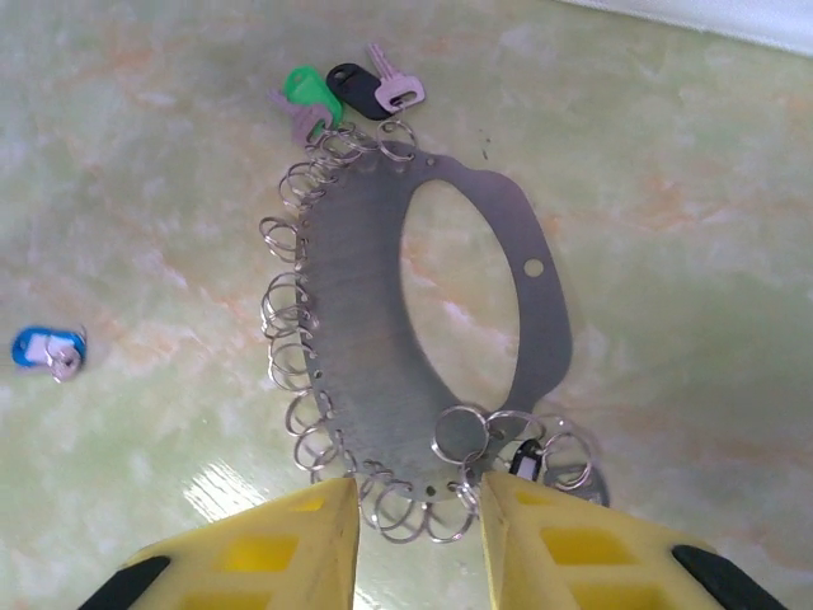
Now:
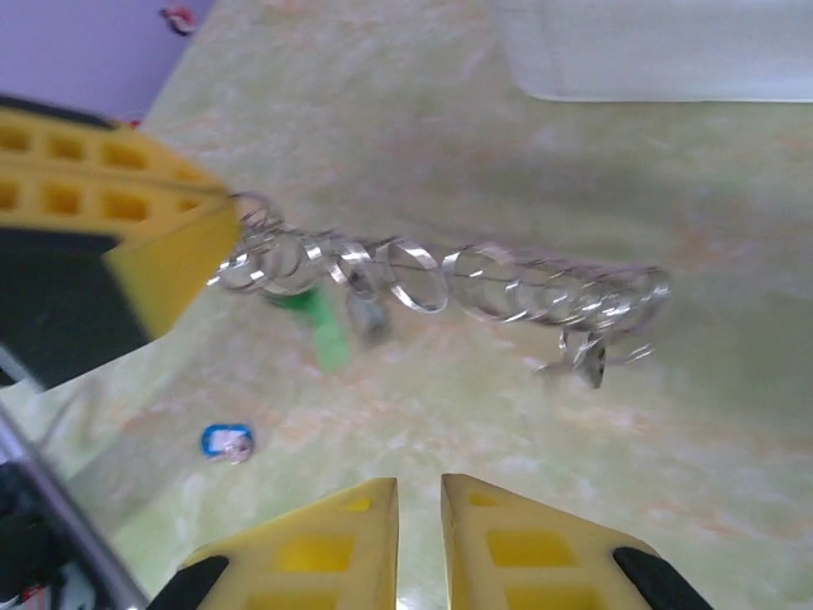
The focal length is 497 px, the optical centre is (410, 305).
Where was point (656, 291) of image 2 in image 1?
[613, 249]
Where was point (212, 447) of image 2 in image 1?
[29, 356]
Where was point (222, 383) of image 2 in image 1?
[54, 275]
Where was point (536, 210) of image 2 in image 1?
[491, 125]
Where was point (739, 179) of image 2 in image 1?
[730, 135]
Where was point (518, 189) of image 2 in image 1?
[473, 96]
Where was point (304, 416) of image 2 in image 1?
[157, 332]
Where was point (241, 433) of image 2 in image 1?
[70, 343]
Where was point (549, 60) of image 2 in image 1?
out of view
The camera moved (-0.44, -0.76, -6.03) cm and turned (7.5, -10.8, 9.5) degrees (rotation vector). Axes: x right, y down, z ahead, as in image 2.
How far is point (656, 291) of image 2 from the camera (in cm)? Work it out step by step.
Same point in image 1: (613, 249)
Lens distortion: small
Without the rotation = (613, 249) rotated by (-7.5, 10.8, -9.5) degrees = (721, 268)
Parallax in x = 721 - 656 = 65 px
Pixels from centre = 721 - 410 = 311 px
Depth = (focal length * move right - pixels from centre * move ahead) / parallax = (497 * (-0.44) - 311 * (-6.03)) / 65 = (-218.68 - (-1875.33)) / 65 = 1656.65 / 65 = 25.5 cm
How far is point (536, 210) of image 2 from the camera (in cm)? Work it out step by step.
Same point in image 1: (491, 125)
Lens distortion: small
Without the rotation = (491, 125) rotated by (-7.5, 10.8, -9.5) degrees = (559, 171)
Parallax in y = 171 - 210 = -39 px
Pixels from centre = 171 - 305 = -134 px
Depth = (focal length * move down - pixels from centre * move ahead) / parallax = (497 * (-0.76) - (-134) * (-6.03)) / (-39) = (-377.72 - 808.02) / (-39) = -1185.74 / (-39) = 30.4 cm
